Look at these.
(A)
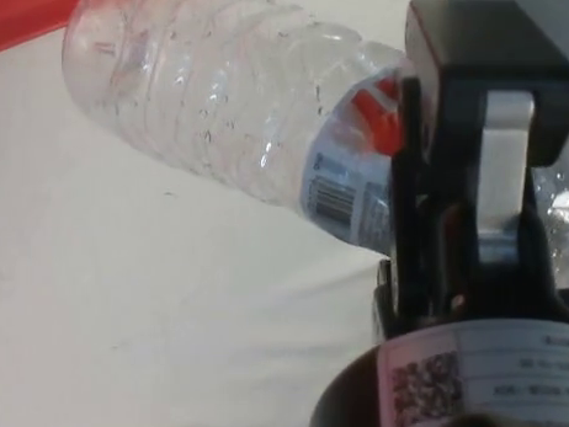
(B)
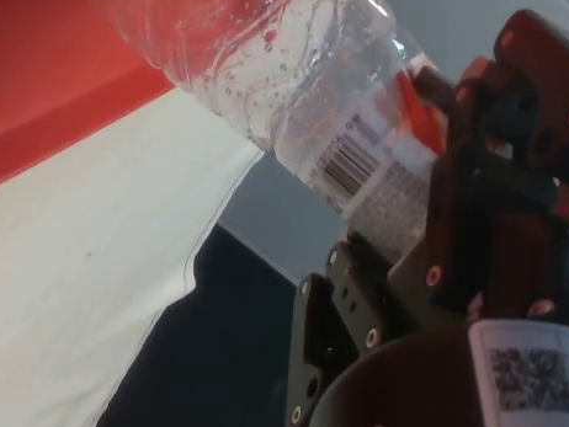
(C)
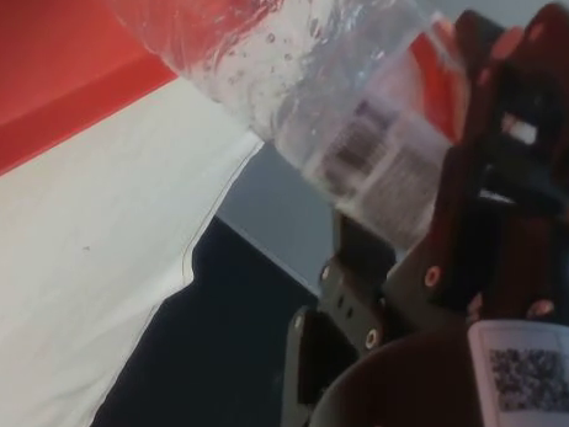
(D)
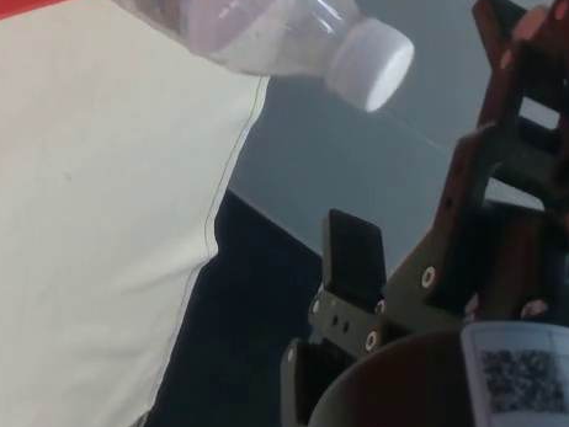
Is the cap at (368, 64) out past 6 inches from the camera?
Yes.
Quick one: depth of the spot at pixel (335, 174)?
52.7 inches.
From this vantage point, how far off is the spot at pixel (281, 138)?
53.9 inches.
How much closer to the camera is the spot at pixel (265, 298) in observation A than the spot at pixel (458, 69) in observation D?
14.1 inches.
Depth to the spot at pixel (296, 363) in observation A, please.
35.1 inches.
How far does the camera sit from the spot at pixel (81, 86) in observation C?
12.7 inches.
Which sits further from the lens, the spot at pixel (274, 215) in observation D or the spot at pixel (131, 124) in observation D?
The spot at pixel (274, 215) in observation D.
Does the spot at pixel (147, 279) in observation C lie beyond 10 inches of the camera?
Yes.
